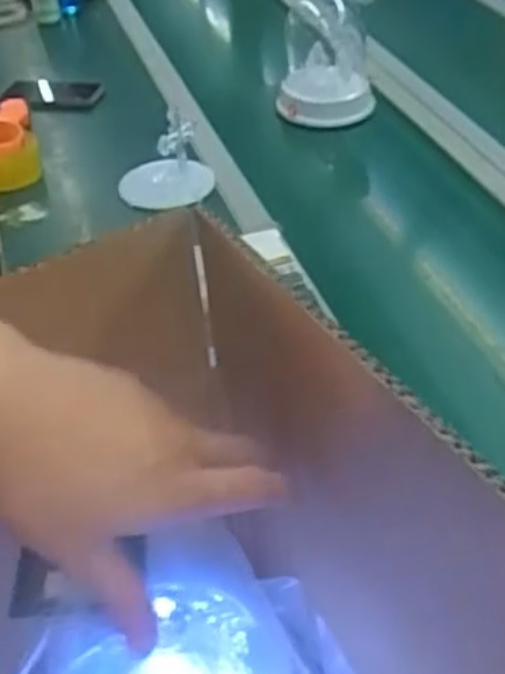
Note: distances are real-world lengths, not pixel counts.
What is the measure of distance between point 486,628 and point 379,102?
39.15 inches

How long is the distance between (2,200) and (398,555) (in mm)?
841

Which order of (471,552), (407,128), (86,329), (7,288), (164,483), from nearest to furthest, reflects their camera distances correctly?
1. (164,483)
2. (7,288)
3. (86,329)
4. (471,552)
5. (407,128)

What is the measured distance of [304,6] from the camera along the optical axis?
1325 mm

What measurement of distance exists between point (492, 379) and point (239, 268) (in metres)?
0.47

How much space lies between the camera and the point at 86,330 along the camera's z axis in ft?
1.42

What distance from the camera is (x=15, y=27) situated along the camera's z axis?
170.8 centimetres

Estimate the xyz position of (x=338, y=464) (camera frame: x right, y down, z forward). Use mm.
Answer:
(52, 76, 502)

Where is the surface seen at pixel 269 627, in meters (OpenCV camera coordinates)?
(0.010, 0.166, 0.485)

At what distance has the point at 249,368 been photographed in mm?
468

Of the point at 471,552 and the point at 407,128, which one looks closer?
the point at 471,552

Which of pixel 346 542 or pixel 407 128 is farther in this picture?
pixel 407 128

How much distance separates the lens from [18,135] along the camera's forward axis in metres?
1.17

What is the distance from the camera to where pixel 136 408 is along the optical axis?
0.36 metres

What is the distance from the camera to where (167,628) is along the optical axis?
0.39 metres

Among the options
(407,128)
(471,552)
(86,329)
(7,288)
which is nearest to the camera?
(7,288)

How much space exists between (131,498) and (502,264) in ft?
3.16

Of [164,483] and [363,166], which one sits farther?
[363,166]

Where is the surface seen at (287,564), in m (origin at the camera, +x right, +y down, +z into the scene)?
(0.021, 0.139, 0.516)

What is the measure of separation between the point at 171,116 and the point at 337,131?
37.8 centimetres

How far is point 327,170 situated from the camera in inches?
56.23

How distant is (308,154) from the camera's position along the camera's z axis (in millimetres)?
1403

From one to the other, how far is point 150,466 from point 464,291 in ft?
3.36
